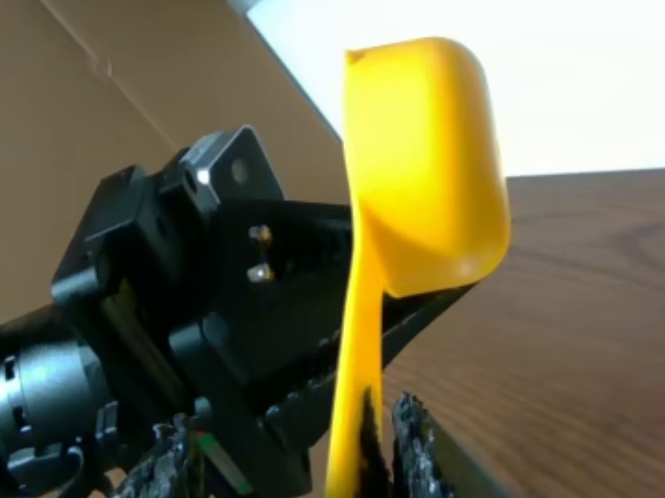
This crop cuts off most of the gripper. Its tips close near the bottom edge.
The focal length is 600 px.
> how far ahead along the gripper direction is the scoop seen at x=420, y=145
~3.3 cm
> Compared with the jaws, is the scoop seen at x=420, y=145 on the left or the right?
right
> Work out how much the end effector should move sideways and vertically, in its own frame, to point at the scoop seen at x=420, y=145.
right 2.5 cm, then up 4.4 cm
